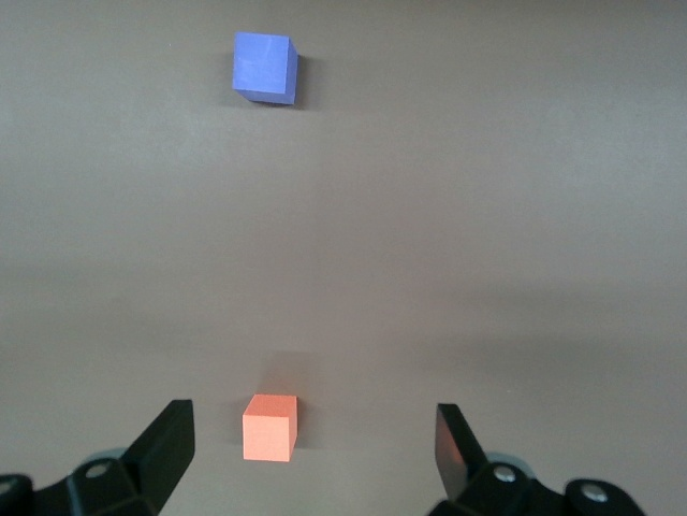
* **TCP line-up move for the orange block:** Left by 8 cm, down by 20 cm
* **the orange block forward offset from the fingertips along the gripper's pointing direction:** 35 cm
